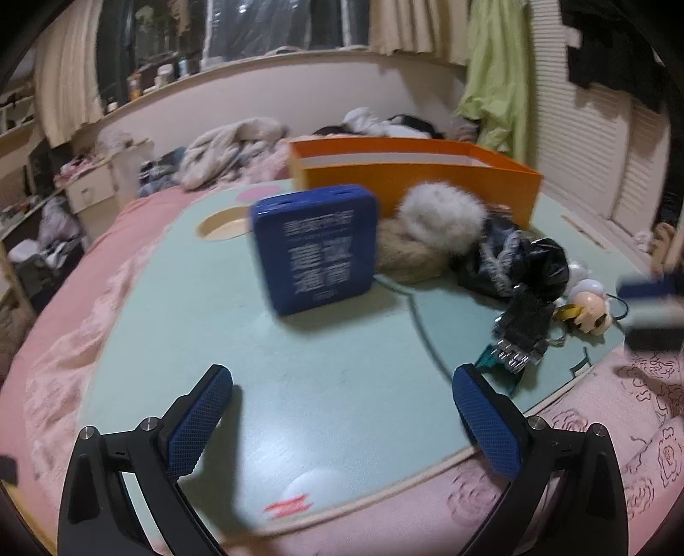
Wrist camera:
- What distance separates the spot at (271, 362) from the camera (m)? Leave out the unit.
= 0.124
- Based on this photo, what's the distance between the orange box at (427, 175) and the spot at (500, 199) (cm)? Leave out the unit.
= 8.9
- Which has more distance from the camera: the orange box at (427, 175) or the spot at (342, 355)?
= orange box at (427, 175)
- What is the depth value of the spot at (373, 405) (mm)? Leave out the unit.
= 105
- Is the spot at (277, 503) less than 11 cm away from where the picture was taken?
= yes
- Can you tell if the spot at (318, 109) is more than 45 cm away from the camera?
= yes
